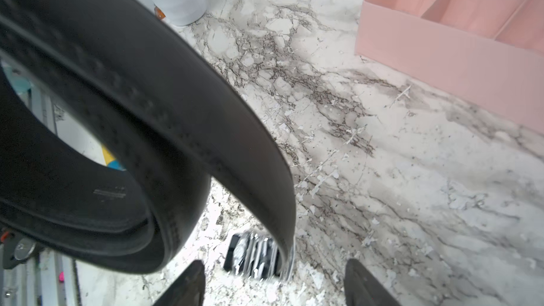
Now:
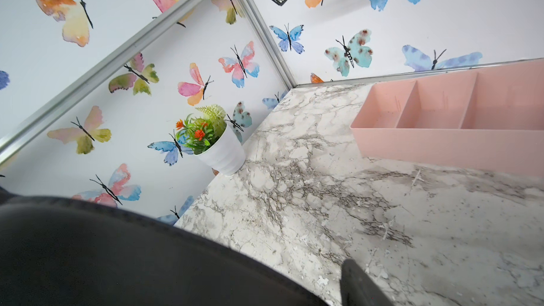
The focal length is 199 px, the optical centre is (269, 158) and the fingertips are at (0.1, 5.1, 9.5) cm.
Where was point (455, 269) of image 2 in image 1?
[403, 184]
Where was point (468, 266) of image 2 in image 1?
[416, 184]
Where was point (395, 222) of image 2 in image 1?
[365, 131]
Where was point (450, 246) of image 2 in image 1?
[407, 164]
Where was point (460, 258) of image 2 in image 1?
[412, 176]
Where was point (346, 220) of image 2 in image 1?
[314, 116]
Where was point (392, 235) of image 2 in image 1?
[357, 142]
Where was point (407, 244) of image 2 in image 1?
[368, 153]
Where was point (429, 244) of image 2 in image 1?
[390, 158]
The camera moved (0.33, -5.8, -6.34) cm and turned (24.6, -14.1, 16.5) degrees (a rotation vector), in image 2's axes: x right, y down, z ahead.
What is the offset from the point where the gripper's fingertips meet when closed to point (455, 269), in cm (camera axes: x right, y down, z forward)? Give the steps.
Match in image 1: (403, 184)
Lens distortion: small
With the camera's turn undone = (403, 184) rotated by (-24.6, 14.1, -16.5) degrees = (536, 233)
Parallax in x = 536 - 455 = 81 px
Pixels from centre = 536 - 269 = 267 px
Depth = (focal length · move right - pixels from centre · move ahead) / parallax = (199 · 0.33 - 267 · (-6.34)) / 81 = (65.67 - (-1692.78)) / 81 = 1758.45 / 81 = 21.7 cm
Right of the camera ≈ 20.3 cm
Down from the camera ≈ 11.4 cm
Offset = (right, down, depth) - fingertips = (20.3, 11.4, 21.7) - (0.1, 5.1, 9.5) = (20.2, 6.3, 12.2) cm
Would the fingertips close on that exact spot? no
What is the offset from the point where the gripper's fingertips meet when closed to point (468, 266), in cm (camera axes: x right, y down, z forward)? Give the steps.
Match in image 1: (416, 184)
Lens distortion: small
With the camera's turn undone = (416, 184) rotated by (-24.6, 14.1, -16.5) degrees = (558, 228)
Parallax in x = 558 - 468 = 90 px
Pixels from centre = 558 - 269 = 289 px
Depth = (focal length · move right - pixels from centre · move ahead) / parallax = (199 · 0.33 - 289 · (-6.34)) / 90 = (65.67 - (-1832.26)) / 90 = 1897.93 / 90 = 21.1 cm
Right of the camera ≈ 21.2 cm
Down from the camera ≈ 10.8 cm
Offset = (right, down, depth) - fingertips = (21.2, 10.8, 21.1) - (0.1, 5.1, 9.5) = (21.1, 5.7, 11.6) cm
Would the fingertips close on that exact spot? no
